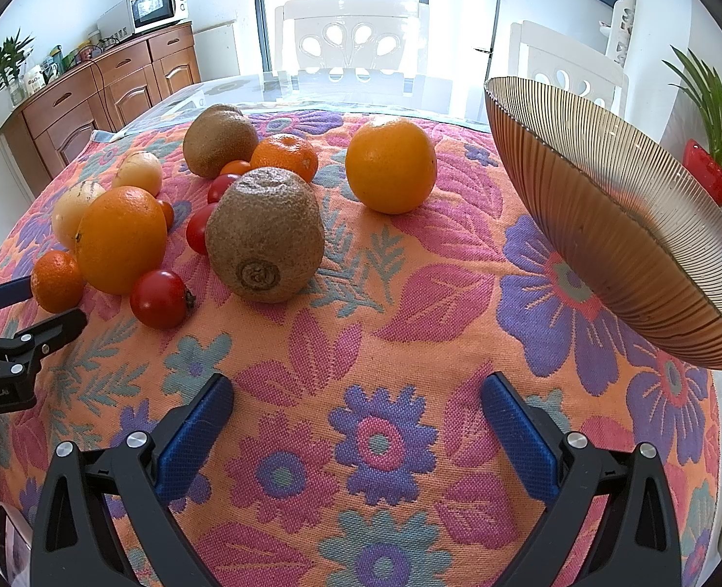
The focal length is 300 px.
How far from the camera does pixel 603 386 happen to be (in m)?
0.103

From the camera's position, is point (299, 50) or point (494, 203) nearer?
point (494, 203)

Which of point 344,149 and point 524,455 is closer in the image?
point 524,455

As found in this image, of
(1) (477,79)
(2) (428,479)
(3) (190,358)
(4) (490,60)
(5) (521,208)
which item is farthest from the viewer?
(1) (477,79)

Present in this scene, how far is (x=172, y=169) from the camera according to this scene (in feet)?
0.694

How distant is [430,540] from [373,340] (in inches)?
3.26

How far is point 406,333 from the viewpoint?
0.407 ft

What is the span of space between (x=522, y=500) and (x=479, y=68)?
1.179m

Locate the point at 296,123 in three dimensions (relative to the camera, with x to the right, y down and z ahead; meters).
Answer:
(-0.058, -0.156, 0.240)

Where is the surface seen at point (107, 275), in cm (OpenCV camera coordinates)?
(-12.2, -0.9, 10.7)

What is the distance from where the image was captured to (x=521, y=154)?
0.103 meters

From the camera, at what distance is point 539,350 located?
0.382ft

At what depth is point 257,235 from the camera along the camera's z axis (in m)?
0.099

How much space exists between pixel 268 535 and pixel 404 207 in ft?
0.526

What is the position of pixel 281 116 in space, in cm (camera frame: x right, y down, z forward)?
(-7.7, -17.2, 25.0)

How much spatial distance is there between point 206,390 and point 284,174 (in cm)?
8.8

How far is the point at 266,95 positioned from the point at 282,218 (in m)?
0.369

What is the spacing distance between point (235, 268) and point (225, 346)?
0.037 metres

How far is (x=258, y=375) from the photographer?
112mm

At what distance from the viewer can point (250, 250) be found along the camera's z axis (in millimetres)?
100

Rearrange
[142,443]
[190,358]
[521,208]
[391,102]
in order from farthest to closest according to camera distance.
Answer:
[391,102], [521,208], [190,358], [142,443]

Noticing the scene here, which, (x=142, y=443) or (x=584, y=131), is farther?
(x=584, y=131)

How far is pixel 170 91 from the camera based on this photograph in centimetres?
111.1
